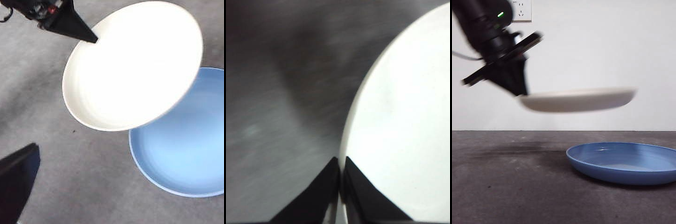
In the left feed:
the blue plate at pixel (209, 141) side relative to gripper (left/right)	right
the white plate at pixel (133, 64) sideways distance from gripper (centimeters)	2.1 to the left
